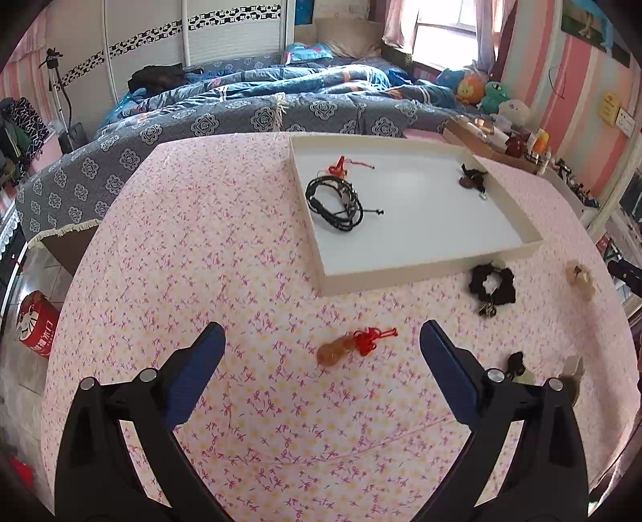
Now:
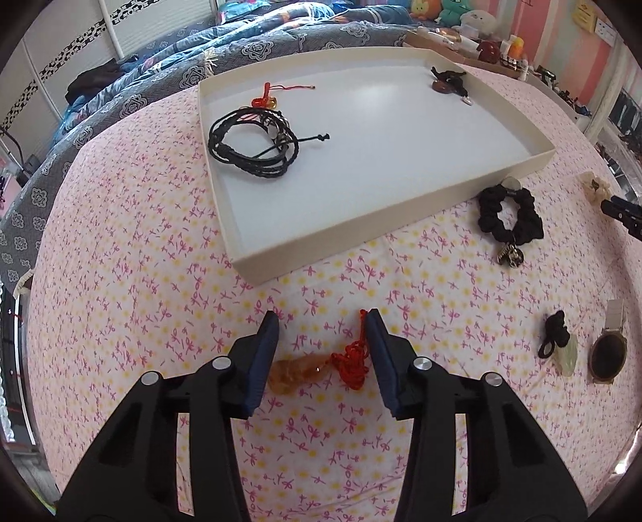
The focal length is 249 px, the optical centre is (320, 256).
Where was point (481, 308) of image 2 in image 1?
[461, 339]
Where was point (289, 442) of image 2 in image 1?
[328, 400]
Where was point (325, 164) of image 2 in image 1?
[376, 230]
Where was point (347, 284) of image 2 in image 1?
[381, 307]
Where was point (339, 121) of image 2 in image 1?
[389, 199]
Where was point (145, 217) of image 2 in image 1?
[239, 229]
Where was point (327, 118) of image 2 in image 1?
[381, 194]
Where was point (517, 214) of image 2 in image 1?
[499, 285]
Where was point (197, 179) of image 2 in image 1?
[285, 216]
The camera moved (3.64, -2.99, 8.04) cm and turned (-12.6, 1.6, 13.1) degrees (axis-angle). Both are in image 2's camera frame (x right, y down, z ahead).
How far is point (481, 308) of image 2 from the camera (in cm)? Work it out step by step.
In image 1: (461, 339)
Lens distortion: too large to triangulate
Depth by eye ≈ 12.6 cm
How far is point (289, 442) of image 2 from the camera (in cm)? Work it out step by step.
In image 1: (328, 400)
Lens distortion: too large to triangulate
Depth by eye ≈ 9.9 cm
